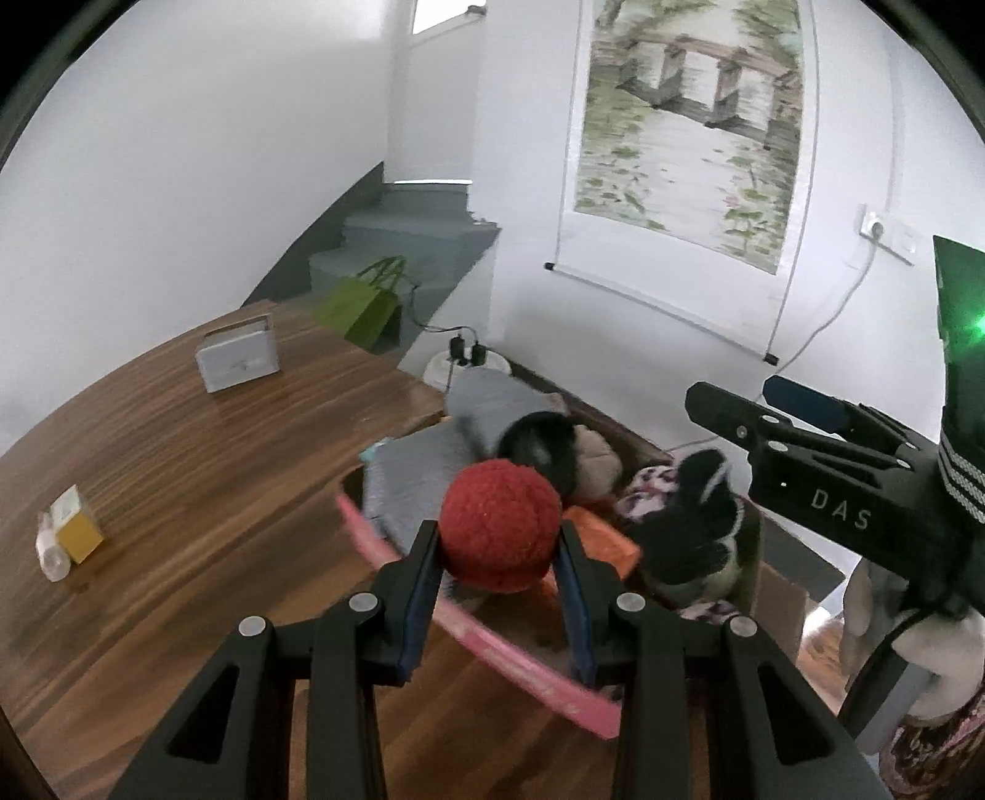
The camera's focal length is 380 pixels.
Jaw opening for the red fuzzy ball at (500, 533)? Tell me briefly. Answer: Probably around 34 millimetres.
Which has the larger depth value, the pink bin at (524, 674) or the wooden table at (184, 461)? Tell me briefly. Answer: The farther one is the wooden table.
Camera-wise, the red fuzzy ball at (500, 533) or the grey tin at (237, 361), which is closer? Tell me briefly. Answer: Looks like the red fuzzy ball.
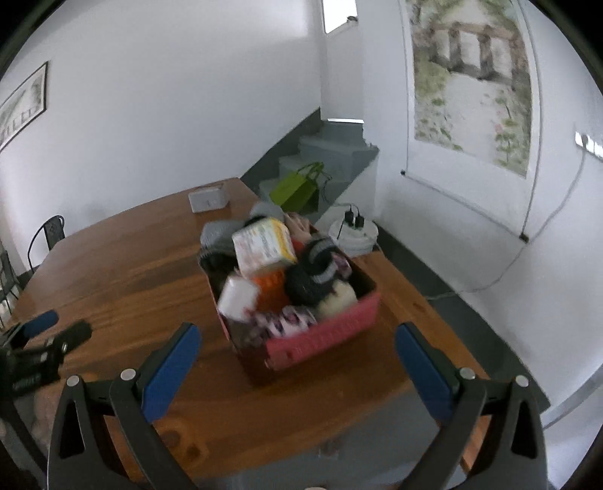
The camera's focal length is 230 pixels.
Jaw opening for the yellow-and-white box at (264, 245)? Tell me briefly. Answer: Probably around 61 millimetres.
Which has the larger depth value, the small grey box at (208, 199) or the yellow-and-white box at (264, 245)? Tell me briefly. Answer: The farther one is the small grey box.
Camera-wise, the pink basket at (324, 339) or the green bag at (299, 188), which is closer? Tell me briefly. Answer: Looks like the pink basket.
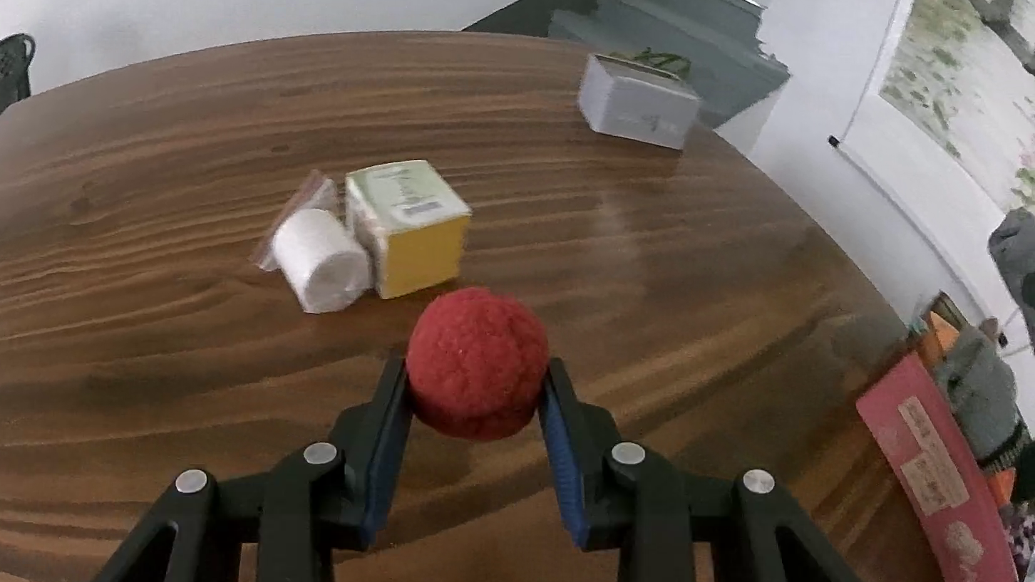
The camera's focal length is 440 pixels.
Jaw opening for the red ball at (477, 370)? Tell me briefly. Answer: Probably around 34 millimetres.
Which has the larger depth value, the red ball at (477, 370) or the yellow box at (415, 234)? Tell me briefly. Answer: The farther one is the yellow box.
